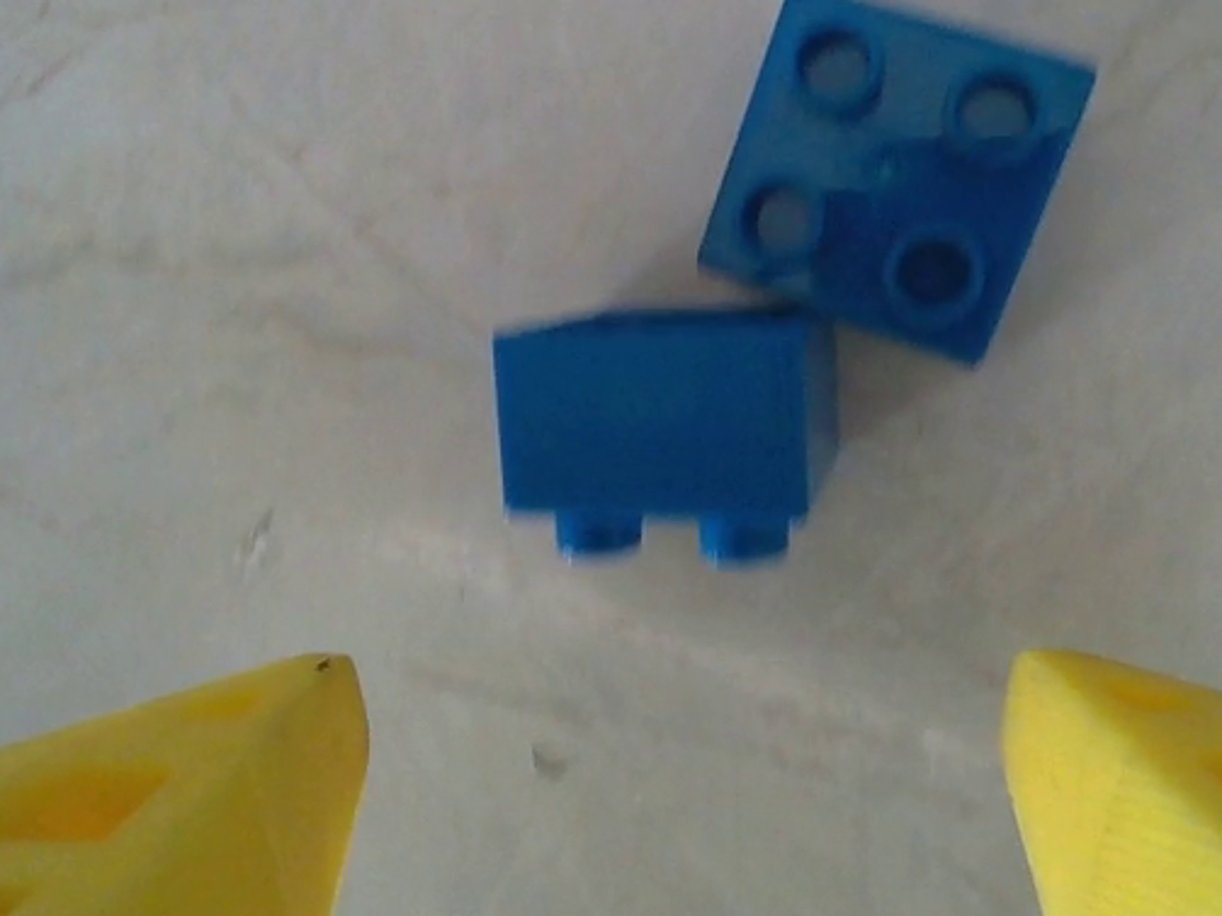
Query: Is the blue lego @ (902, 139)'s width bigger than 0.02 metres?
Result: yes
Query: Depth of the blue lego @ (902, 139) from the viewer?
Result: about 0.094 metres
